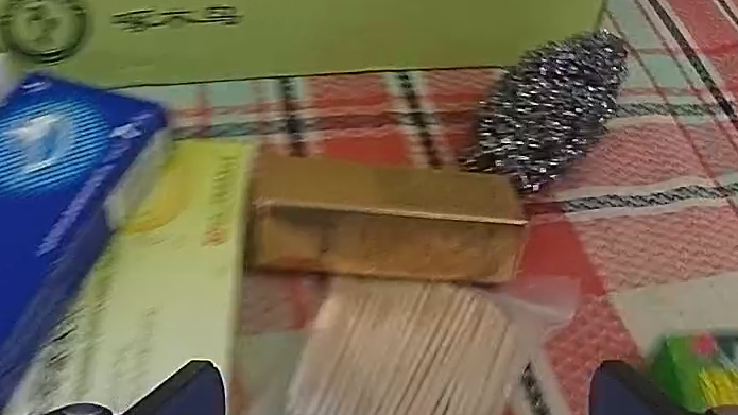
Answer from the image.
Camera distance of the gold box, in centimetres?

About 22.8 cm from the camera.

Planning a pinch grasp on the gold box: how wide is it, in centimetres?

That'd be about 3.4 cm.

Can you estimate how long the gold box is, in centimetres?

Best guess, 8.2 cm.

